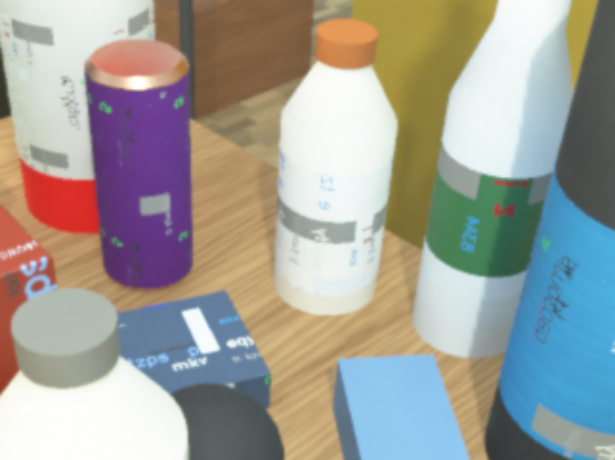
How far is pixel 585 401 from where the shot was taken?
0.39 metres

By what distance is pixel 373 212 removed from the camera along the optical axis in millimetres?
508

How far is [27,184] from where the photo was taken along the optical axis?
58.8 cm

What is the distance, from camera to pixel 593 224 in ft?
1.15

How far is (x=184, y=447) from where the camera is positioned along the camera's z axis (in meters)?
0.30

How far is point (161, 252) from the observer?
1.734 feet

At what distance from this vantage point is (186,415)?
1.242 ft

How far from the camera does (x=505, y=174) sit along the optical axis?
0.45m
